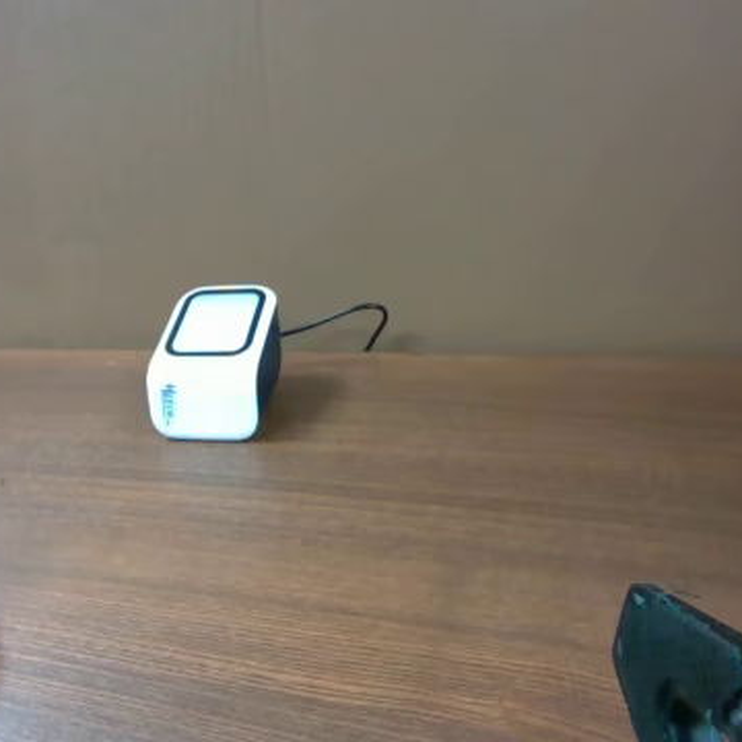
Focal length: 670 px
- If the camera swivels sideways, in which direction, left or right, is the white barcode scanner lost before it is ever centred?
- right
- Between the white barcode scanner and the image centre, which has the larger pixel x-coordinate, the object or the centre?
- the centre
